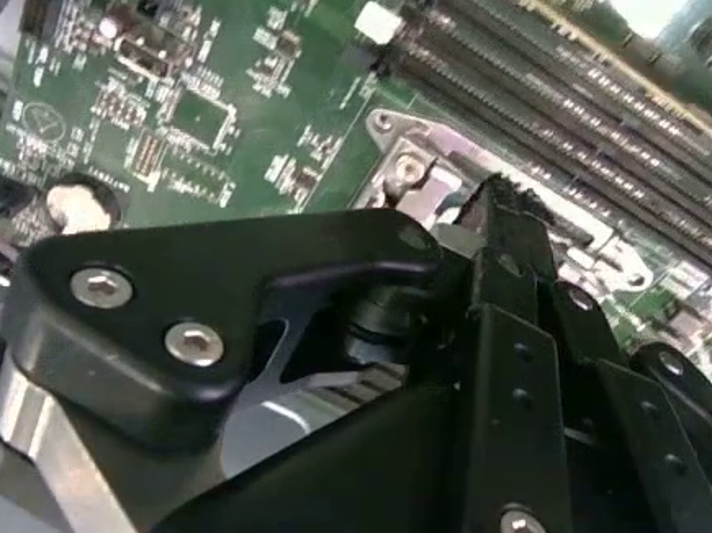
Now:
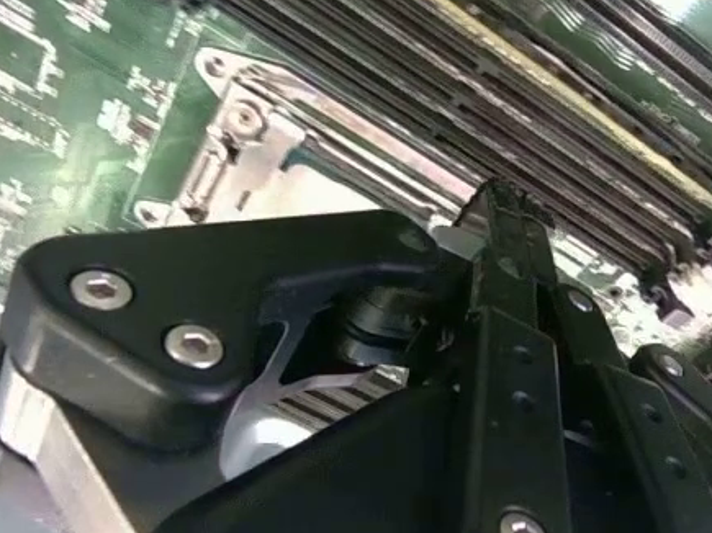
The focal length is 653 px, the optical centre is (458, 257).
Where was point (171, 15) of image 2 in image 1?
[348, 81]
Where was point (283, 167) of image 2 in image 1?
[438, 212]
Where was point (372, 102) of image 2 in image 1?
[522, 152]
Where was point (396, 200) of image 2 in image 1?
hidden
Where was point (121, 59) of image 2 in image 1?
[296, 120]
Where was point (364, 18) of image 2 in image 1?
[523, 82]
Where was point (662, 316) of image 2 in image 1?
out of view
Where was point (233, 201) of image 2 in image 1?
hidden
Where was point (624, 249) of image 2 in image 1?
out of view
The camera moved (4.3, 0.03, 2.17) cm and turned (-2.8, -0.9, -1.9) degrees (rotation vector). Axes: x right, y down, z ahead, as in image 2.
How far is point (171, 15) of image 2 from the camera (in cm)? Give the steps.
Same point in image 1: (348, 81)
Lens distortion: small
Without the rotation = (348, 81) rotated by (2.8, 0.9, 1.9) degrees = (363, 43)
Shift in x = 363 - 171 = 192 px
Pixels from centre = 363 - 458 = -95 px
Depth = (focal length × move right - pixels from centre × move ahead) / shift = (653 × 4.3 - (-95) × 2.17) / 192 = (2807.9 - (-206.15)) / 192 = 3014.05 / 192 = 15.7 cm
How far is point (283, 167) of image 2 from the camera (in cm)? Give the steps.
Same point in image 1: (438, 212)
Lens distortion: small
Without the rotation = (438, 212) rotated by (2.8, 0.9, 1.9) degrees = (450, 179)
Shift in x = 450 - 283 = 167 px
Pixels from centre = 450 - 458 = -8 px
Depth = (focal length × move right - pixels from centre × move ahead) / shift = (653 × 4.3 - (-8) × 2.17) / 167 = (2807.9 - (-17.36)) / 167 = 2825.26 / 167 = 16.9 cm
